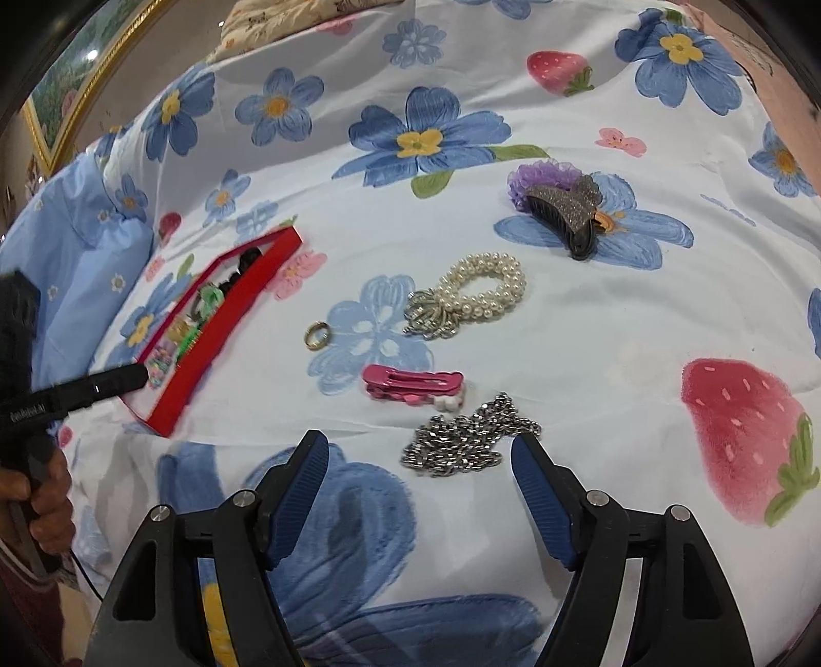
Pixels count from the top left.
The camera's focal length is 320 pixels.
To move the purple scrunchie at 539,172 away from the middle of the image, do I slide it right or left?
right
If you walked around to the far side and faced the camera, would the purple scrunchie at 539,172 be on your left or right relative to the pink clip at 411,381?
left
